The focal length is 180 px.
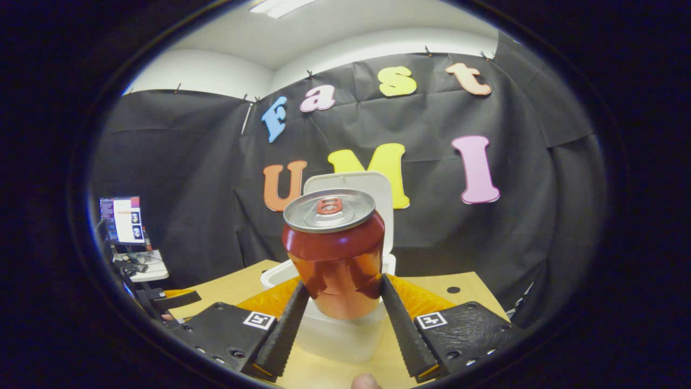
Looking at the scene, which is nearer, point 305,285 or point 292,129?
point 305,285

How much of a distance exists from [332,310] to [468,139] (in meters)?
0.73

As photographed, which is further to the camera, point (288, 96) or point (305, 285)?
point (288, 96)

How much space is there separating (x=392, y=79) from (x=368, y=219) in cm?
92.0

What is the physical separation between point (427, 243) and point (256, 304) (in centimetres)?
65.7

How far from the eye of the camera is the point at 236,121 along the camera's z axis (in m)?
0.99

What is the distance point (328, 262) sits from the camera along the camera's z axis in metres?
0.08

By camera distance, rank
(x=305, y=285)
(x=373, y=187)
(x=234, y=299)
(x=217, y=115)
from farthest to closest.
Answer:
1. (x=217, y=115)
2. (x=234, y=299)
3. (x=373, y=187)
4. (x=305, y=285)

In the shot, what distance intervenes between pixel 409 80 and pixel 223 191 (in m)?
1.32

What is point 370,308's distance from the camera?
116 millimetres

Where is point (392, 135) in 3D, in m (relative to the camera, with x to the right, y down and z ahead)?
(0.186, -0.314, 0.665)

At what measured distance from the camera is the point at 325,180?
0.34 m

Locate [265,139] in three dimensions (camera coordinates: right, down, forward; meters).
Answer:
(-0.541, -0.454, 0.973)

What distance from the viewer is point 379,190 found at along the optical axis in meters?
0.31

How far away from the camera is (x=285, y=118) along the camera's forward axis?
3.024 ft

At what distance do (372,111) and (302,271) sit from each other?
2.670 feet

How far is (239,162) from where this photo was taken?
1009mm

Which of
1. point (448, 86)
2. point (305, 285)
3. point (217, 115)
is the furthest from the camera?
point (217, 115)

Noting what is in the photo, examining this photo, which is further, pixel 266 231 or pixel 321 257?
pixel 266 231

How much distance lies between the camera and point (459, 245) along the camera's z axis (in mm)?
562

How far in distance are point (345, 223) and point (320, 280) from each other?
0.140ft

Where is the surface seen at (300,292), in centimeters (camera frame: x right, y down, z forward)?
(-3.5, 7.6, 10.8)

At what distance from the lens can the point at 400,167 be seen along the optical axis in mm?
653
